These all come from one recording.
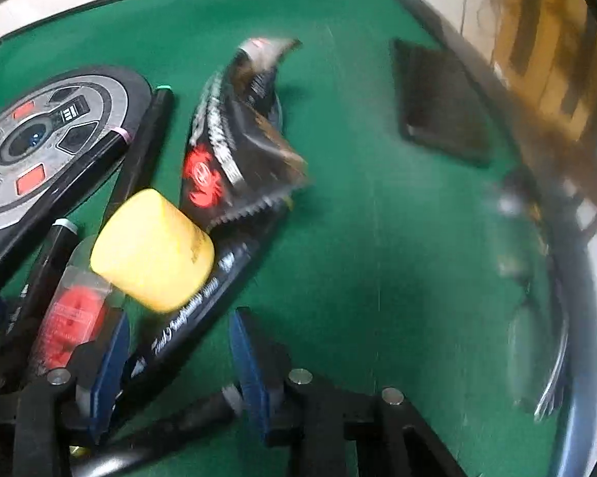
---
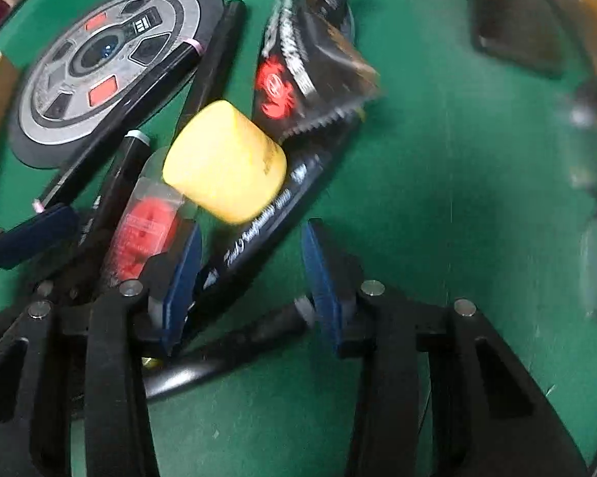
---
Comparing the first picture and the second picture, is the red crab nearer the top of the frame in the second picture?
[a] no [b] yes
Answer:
[b]
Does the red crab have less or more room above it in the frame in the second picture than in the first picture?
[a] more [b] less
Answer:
[b]
